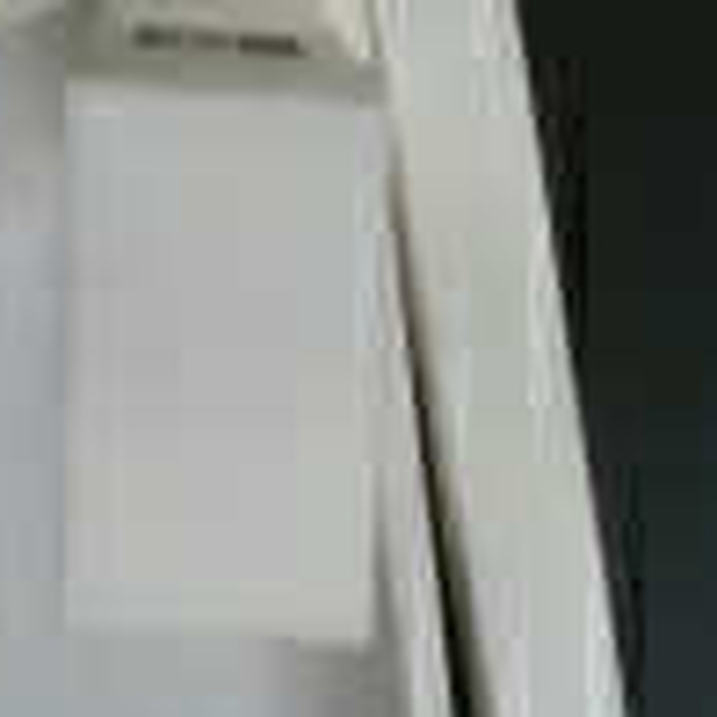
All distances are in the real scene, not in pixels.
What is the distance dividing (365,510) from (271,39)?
0.154ft

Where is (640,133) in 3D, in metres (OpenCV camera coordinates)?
(0.051, -0.023, 0.208)

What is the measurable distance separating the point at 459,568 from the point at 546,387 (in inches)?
0.85

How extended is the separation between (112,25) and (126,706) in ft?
0.289

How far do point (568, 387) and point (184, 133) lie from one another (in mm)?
88

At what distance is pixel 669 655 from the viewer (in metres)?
0.223

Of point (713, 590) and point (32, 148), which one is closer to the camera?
point (32, 148)

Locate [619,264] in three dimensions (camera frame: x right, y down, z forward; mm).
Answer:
(47, -10, 211)

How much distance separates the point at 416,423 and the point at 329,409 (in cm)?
6.7

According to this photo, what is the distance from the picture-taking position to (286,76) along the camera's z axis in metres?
0.118

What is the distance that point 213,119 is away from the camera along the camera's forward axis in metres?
0.108

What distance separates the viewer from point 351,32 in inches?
6.79

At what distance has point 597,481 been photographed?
215 mm

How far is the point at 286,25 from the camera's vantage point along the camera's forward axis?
15.4cm

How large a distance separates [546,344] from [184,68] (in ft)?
0.250

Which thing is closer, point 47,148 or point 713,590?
point 47,148

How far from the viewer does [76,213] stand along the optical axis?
0.108 meters

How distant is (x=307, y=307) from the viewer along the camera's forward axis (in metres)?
0.112

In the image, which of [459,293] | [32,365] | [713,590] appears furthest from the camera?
[713,590]

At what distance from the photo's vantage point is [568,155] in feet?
0.677

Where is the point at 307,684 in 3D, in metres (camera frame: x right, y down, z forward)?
(-0.009, 0.033, 0.212)

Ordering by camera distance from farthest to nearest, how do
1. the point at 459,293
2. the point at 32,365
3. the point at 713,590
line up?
the point at 713,590 → the point at 32,365 → the point at 459,293

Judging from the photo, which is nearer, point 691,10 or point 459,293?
point 459,293
